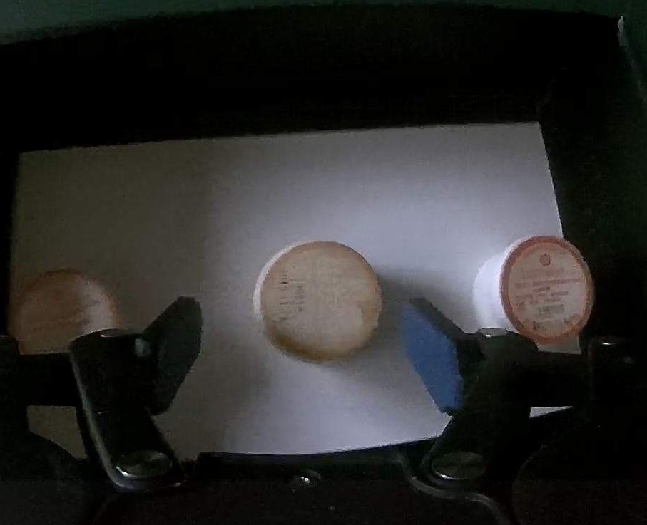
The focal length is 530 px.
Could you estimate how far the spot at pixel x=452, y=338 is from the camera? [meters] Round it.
0.11 m.
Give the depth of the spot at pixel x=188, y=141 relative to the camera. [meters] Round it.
Somewhere near 0.20 m.
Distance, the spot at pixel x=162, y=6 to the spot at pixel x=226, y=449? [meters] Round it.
Straight line: 0.19 m.
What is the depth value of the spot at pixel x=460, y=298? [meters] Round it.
I'd say 0.19 m.
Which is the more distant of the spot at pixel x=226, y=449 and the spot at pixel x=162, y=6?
That's the spot at pixel x=162, y=6.
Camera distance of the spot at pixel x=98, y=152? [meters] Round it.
Close to 0.19 m.
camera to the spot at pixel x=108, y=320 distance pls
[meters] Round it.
0.16 m, roughly.
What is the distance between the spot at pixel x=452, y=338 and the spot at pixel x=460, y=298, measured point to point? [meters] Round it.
Around 0.09 m.
